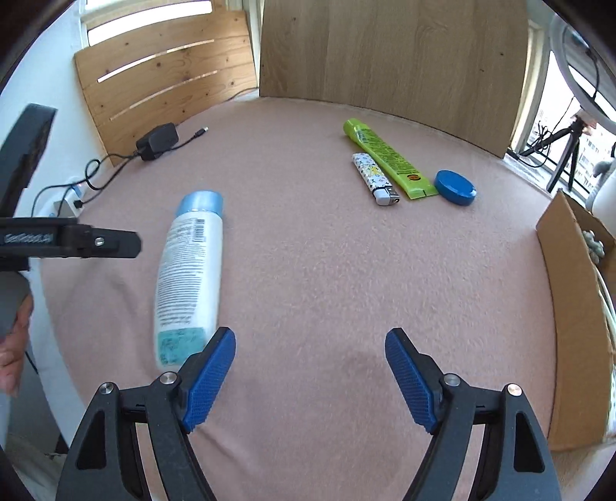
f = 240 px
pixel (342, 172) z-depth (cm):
23.3
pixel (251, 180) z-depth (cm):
22.9
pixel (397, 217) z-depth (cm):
19.2
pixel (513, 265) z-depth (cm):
15.9
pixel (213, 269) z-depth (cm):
14.4
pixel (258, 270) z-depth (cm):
16.4
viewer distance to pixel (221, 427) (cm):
10.3
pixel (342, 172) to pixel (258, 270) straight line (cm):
14.1
